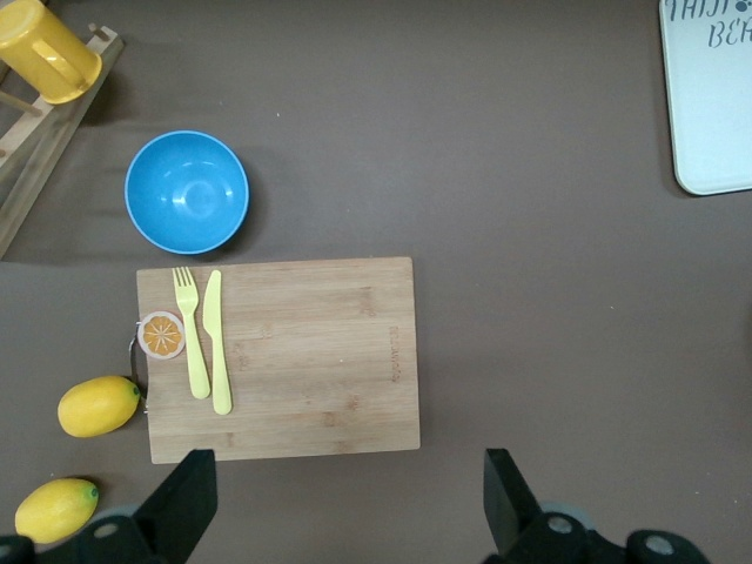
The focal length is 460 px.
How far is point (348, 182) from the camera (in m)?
0.556
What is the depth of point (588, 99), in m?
0.563
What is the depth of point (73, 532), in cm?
53.0
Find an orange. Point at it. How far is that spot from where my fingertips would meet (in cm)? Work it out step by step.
Where the fingertips would meet: pixel (351, 459), depth ~ 16.4 cm
Orange: pixel (160, 329), depth ~ 53.7 cm
Forward = object depth - fingertip depth = 53.7 - 16.4 = 37.3 cm
Right of the fingertips ~ -25.0 cm
Down from the fingertips ~ -1.2 cm
Total distance = sqrt(forward**2 + right**2 + down**2) = sqrt(37.3**2 + (-25.0)**2 + (-1.2)**2) = 44.9 cm
